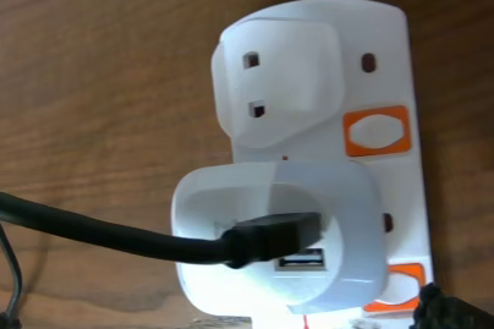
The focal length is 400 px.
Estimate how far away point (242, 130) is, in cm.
15.2
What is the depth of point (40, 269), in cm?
24.4
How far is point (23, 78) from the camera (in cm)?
23.9
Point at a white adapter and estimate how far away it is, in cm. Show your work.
Pixel: (314, 77)
Opposite edges: (172, 225), (423, 199)
Size in the image = √((423 - 172)² + (225 - 199)²) = 252 px
Physical size ≈ 8.7 cm
Depth = focal length × physical size / size in the image = 400 × 8.7 / 252 = 13.8 cm
